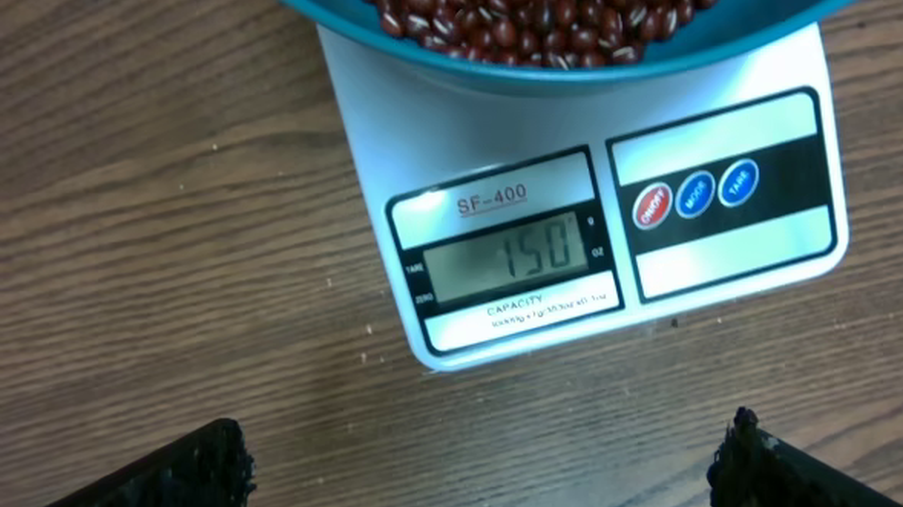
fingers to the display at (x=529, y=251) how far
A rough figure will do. 8 cm
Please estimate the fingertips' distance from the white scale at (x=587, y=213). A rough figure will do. 9 cm
